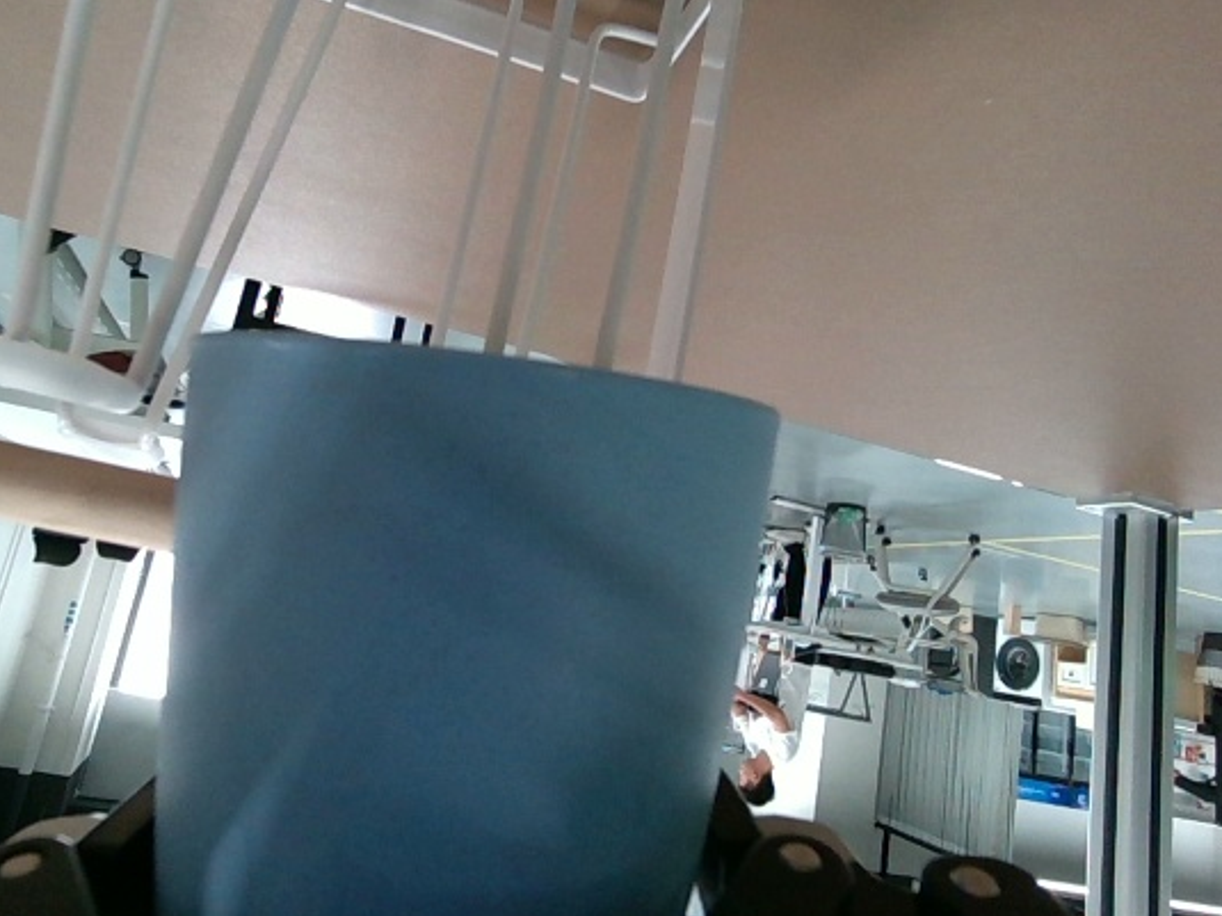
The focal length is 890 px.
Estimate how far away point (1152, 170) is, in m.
0.27
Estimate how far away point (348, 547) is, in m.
0.08
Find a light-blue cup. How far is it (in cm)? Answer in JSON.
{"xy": [457, 606], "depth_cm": 8.2}
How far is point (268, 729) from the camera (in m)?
0.09
